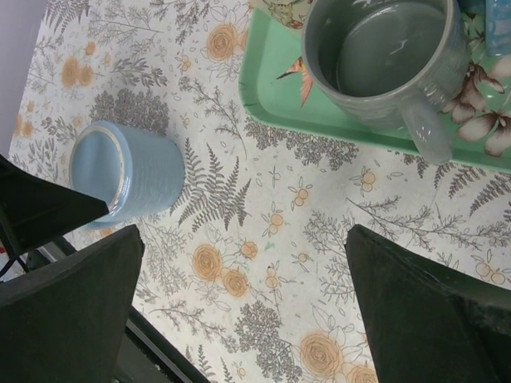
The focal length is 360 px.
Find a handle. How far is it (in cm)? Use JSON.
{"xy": [504, 46], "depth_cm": 20.2}
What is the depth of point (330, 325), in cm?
31.8
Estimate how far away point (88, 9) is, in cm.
51.3
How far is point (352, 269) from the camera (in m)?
0.140
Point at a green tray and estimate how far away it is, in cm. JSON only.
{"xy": [269, 94], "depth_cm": 34.9}
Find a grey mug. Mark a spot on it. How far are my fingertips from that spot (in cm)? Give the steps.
Where the fingertips would meet: at (243, 232), depth ≈ 14.9 cm
Grey mug: at (360, 13), depth ≈ 28.0 cm
Forward = object depth - fingertip depth = 28.0 - 14.9 = 13.1 cm
Right of the fingertips ≈ 9.1 cm
Down from the fingertips ≈ -15.5 cm
Distance = sqrt(forward^2 + right^2 + down^2) = sqrt(13.1^2 + 9.1^2 + (-15.5)^2) = 22.2 cm
